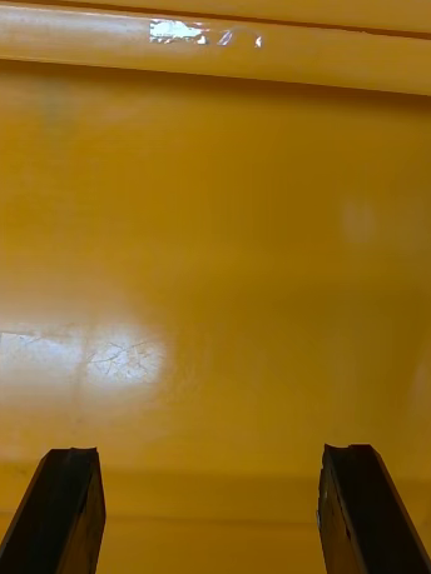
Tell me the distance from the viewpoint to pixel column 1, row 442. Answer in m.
0.285 metres

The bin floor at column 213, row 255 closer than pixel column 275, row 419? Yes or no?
yes

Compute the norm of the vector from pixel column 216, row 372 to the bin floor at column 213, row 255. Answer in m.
0.068 metres

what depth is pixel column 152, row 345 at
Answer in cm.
25.6 centimetres

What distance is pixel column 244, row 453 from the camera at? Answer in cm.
29.3 centimetres

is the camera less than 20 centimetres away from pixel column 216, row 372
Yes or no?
no

